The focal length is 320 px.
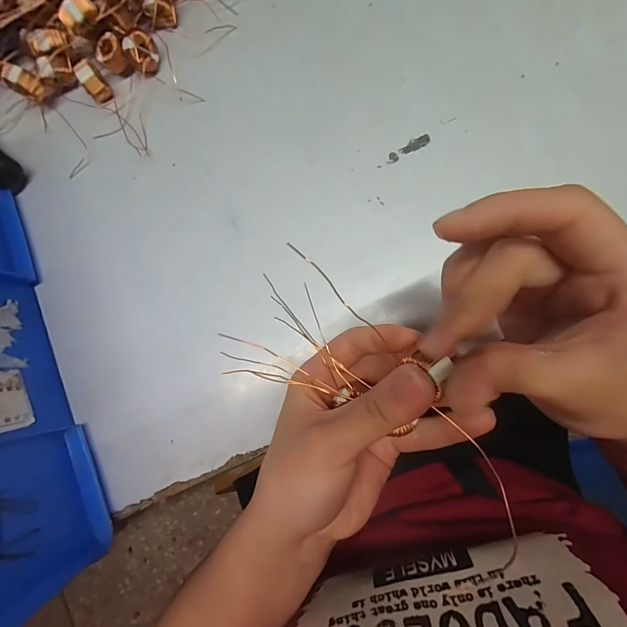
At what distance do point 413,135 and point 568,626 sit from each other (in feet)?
0.93

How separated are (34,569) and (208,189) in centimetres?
25.2

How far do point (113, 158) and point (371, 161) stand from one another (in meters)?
0.20

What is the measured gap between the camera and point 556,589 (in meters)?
0.16

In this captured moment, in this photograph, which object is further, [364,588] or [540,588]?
[364,588]

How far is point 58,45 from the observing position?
24.2cm

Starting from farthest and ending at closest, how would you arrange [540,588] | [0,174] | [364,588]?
[0,174]
[364,588]
[540,588]

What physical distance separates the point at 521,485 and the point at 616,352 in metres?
0.23

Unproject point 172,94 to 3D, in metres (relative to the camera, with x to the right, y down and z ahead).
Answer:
(-0.111, -0.172, 0.252)

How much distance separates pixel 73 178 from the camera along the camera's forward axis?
26.0 centimetres

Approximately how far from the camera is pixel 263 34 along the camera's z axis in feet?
0.82

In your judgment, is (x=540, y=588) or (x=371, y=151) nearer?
(x=540, y=588)

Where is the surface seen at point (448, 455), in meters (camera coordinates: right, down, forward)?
(0.117, 0.123, 0.277)

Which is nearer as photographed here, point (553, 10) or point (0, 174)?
point (553, 10)

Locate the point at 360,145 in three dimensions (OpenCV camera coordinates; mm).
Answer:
(35, -123, 234)

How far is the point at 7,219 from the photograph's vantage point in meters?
0.25

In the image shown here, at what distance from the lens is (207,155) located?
9.71 inches

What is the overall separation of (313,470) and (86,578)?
127.9 centimetres

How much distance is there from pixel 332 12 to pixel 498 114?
0.481ft

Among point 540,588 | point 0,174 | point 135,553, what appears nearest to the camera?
point 540,588

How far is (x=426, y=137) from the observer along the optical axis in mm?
228

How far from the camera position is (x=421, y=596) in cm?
17.5

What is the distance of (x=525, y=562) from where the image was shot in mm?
172
